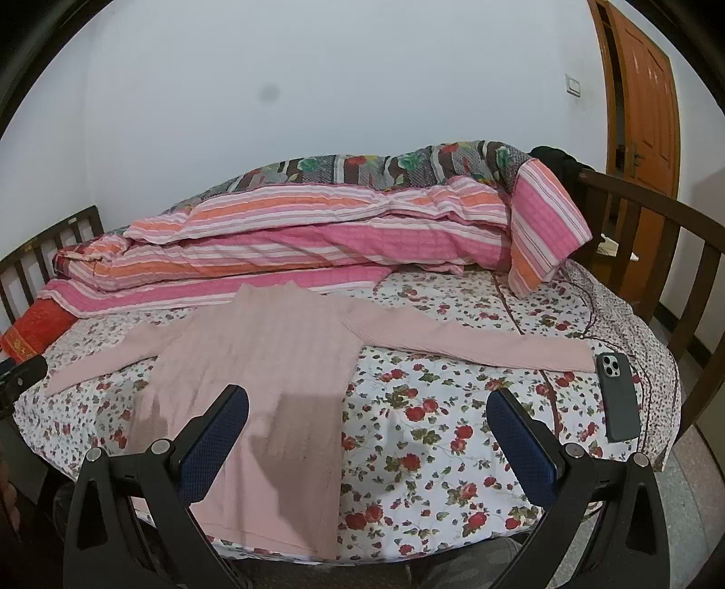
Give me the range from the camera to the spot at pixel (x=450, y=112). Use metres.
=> 0.716 metres
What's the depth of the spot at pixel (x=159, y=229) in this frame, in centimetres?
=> 60.7 centimetres
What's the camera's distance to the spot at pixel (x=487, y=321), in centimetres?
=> 47.1 centimetres
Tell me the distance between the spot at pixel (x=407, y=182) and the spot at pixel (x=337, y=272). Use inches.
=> 12.2 inches
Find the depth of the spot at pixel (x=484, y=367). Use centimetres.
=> 36.9 centimetres
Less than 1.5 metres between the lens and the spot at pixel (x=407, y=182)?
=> yes
